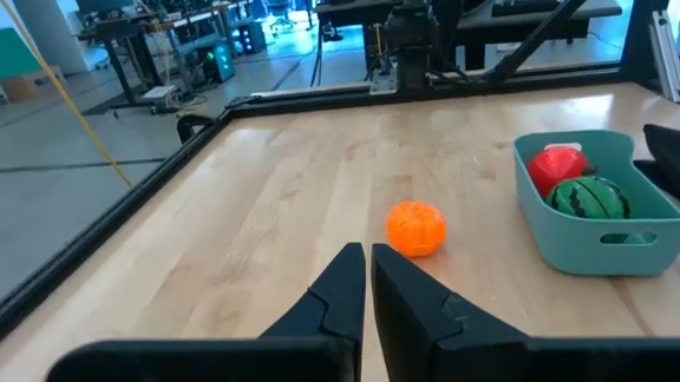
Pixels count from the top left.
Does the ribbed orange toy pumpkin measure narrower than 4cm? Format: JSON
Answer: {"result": false}
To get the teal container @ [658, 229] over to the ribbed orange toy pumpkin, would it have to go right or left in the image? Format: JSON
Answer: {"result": "left"}
